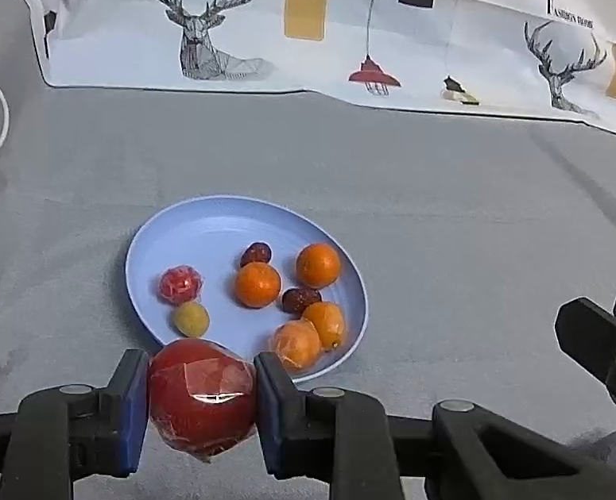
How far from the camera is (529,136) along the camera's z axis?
0.821m

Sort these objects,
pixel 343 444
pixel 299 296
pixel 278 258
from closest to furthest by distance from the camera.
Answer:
pixel 343 444 < pixel 299 296 < pixel 278 258

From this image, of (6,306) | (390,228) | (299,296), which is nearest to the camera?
(6,306)

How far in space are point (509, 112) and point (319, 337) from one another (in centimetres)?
57.8

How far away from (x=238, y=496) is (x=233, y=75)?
0.529m

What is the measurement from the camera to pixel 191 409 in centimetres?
12.3

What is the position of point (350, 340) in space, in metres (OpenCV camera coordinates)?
(0.035, 0.071, 0.463)

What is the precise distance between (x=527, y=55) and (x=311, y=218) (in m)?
0.563

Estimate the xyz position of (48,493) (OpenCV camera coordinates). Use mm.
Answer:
(-32, 32, 66)

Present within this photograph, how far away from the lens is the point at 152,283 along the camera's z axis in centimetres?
45.4

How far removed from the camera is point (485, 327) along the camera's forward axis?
0.536m

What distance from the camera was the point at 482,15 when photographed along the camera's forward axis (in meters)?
0.840

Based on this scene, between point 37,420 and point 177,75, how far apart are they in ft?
2.203

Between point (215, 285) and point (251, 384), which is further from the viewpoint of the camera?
point (215, 285)

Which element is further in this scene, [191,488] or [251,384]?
[191,488]

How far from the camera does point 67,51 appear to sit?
25.62 inches

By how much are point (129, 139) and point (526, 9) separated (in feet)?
2.160

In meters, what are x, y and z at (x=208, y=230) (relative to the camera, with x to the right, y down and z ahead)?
(-0.087, -0.017, 0.513)

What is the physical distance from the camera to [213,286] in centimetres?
47.6

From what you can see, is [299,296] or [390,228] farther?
[390,228]

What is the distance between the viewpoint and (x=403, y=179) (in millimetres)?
667

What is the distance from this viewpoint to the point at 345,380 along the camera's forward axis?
0.451 m

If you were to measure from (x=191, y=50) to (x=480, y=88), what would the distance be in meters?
0.445
